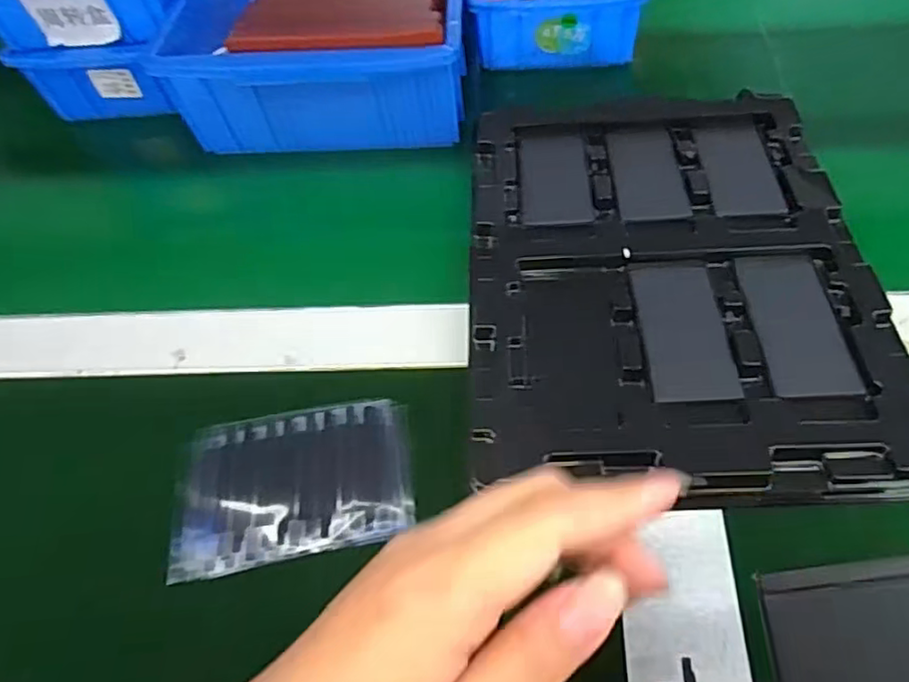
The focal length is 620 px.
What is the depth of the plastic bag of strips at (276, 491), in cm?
31.4
